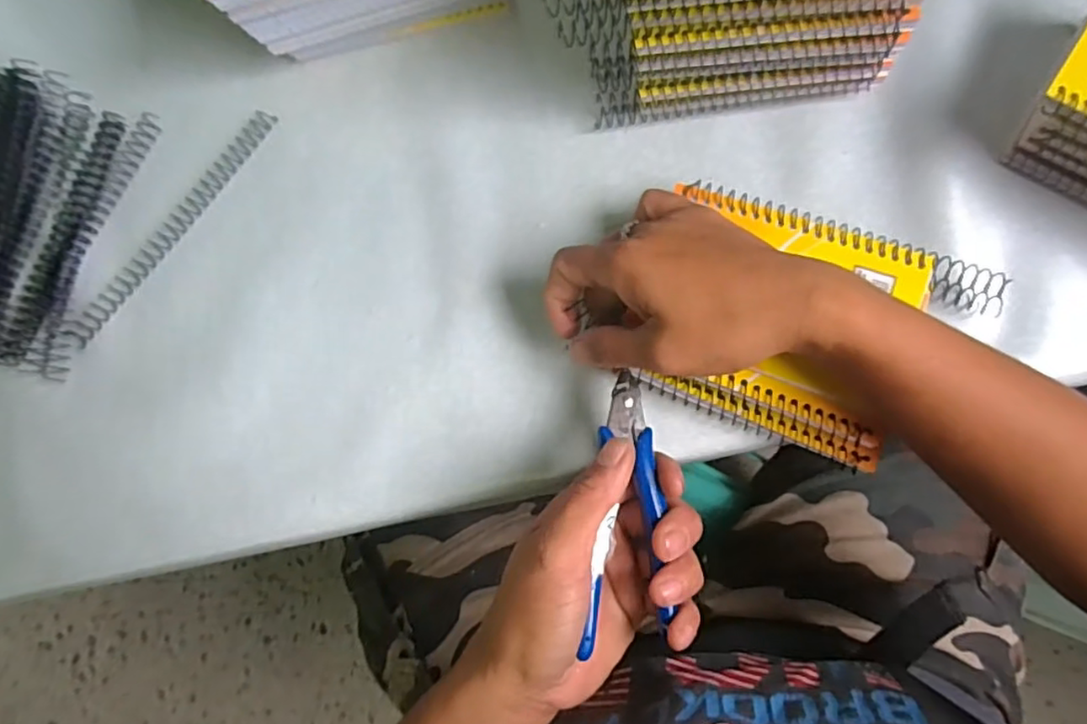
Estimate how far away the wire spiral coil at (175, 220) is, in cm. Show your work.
Endpoints: (272, 115), (71, 342)
Physical size: about 17.4 cm
Size in the image = sqrt((272 - 71)^2 + (342 - 115)^2) = 303 px
Focal length: about 630 px
Depth = focal length * physical size / size in the image = 630 * 17.4 / 303 = 36.2 cm
